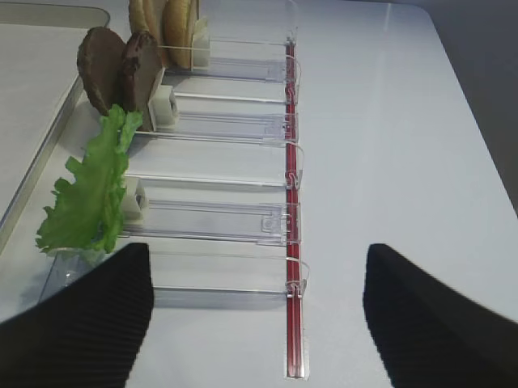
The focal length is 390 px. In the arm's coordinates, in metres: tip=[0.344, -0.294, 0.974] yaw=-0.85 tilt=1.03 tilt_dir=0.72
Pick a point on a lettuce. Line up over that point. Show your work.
Lettuce: pixel (93, 190)
Where the gripper would land: (257, 380)
Gap right in the image ≈ -0.108 m
Gap up in the image ≈ 0.099 m
Image right, in the arm's axes = (cos(yaw), sin(yaw)) = (cos(-0.85), sin(-0.85)) = (0.660, -0.751)
Image up, in the arm's axes = (-sin(yaw), cos(yaw)) = (0.751, 0.660)
Move = gap right · image right + gap up · image up = -0.108 · (0.660, -0.751) + 0.099 · (0.751, 0.660) = (0.003, 0.146) m
Goal = tip + move = (0.344, -0.294) + (0.003, 0.146) = (0.347, -0.148) m
Distance to move = √(0.003² + 0.146²) = 0.146 m
Lined up to begin with (within 0.02 m)? 0.146 ≥ 0.02, so no
